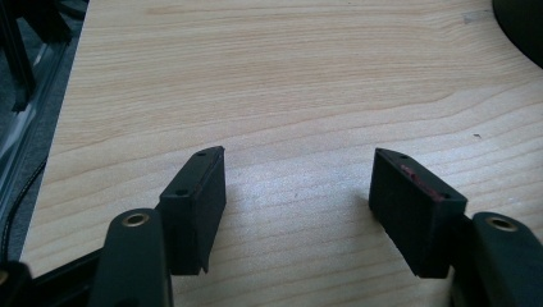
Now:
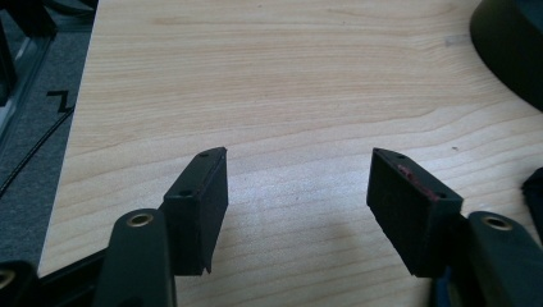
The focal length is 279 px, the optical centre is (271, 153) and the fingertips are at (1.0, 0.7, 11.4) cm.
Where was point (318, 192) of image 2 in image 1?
[320, 187]
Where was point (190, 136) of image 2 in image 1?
[181, 129]
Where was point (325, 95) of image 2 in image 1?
[329, 81]
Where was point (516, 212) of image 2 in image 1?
out of view
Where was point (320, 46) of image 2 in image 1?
[323, 30]
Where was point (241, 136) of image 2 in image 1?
[236, 128]
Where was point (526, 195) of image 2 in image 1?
out of view
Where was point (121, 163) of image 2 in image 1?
[107, 159]
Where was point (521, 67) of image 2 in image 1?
out of view
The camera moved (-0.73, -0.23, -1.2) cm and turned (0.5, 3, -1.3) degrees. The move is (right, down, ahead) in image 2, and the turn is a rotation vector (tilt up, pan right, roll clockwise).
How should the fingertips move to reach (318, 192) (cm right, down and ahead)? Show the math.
In image 1: (320, 187)
Lens distortion: small
Corrected for the turn = (320, 187) rotated by (-0.5, -3, 1.3) degrees = (304, 190)
Parallax in x = 304 - 318 = -14 px
Pixels from centre = 304 - 271 = 33 px
Depth = (focal length × move right - pixels from centre × move ahead) / parallax = (279 × (-0.73) - 33 × (-1.2)) / (-14) = (-203.67 - (-39.6)) / (-14) = -164.07 / (-14) = 11.7 cm
Right of the camera = (x - centre x) × depth / focal length = (318 - 271) × 11.7 / 279 = 2.0 cm
Down from the camera = (y - centre y) × depth / focal length = (192 - 153) × 11.7 / 279 = 1.6 cm
Offset = (right, down, depth) - fingertips = (2.0, 1.6, 11.7) - (1.0, 0.7, 11.4) = (1.0, 0.9, 0.3) cm
Would closing now pinch that exact spot? yes
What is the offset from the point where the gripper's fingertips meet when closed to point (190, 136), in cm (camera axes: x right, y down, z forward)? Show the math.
In image 1: (181, 129)
Lens distortion: small
Corrected for the turn = (181, 129) rotated by (-0.5, -3, 1.3) degrees = (165, 129)
Parallax in x = 165 - 190 = -25 px
Pixels from centre = 165 - 271 = -106 px
Depth = (focal length × move right - pixels from centre × move ahead) / parallax = (279 × (-0.73) - (-106) × (-1.2)) / (-25) = (-203.67 - 127.2) / (-25) = -330.87 / (-25) = 13.2 cm
Right of the camera = (x - centre x) × depth / focal length = (190 - 271) × 13.2 / 279 = -3.8 cm
Down from the camera = (y - centre y) × depth / focal length = (136 - 153) × 13.2 / 279 = -0.8 cm
Offset = (right, down, depth) - fingertips = (-3.8, -0.8, 13.2) - (1.0, 0.7, 11.4) = (-4.8, -1.5, 1.8) cm
Would closing now pinch that exact spot? no
